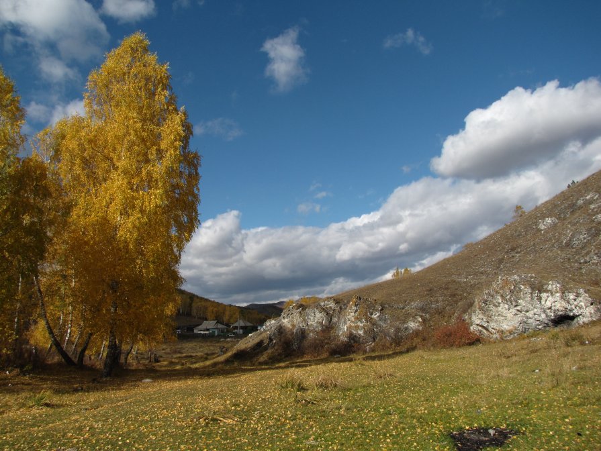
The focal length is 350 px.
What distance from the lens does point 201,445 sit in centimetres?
902

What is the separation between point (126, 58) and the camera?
27.4 metres

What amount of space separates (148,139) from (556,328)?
37.2 metres

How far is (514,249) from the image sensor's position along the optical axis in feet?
166

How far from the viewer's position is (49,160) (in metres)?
28.0

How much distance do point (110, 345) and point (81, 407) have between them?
29.0ft

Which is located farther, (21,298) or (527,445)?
(21,298)

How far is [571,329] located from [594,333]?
5.70m

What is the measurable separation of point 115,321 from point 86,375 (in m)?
5.96

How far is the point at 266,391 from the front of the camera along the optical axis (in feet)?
54.1

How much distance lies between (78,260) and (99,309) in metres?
3.40

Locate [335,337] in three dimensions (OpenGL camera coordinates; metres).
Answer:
(4.62, -14.79, -46.78)

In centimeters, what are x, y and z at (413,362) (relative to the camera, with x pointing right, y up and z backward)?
(869, -1053, -2725)

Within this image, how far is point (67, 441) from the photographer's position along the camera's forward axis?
961cm

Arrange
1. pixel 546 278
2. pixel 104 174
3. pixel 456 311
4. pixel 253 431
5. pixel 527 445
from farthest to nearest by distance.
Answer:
pixel 456 311, pixel 546 278, pixel 104 174, pixel 253 431, pixel 527 445

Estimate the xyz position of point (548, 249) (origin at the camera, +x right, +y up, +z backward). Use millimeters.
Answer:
(29709, -2858, -42406)

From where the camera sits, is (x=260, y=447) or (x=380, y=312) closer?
(x=260, y=447)

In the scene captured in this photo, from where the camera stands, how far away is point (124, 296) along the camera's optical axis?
23047 mm

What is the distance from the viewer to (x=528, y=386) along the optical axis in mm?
13555

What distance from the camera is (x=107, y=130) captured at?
24859 millimetres

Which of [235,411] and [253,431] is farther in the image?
[235,411]

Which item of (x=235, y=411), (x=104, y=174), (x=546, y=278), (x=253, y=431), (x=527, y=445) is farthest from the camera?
(x=546, y=278)

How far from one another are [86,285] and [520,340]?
1365 inches
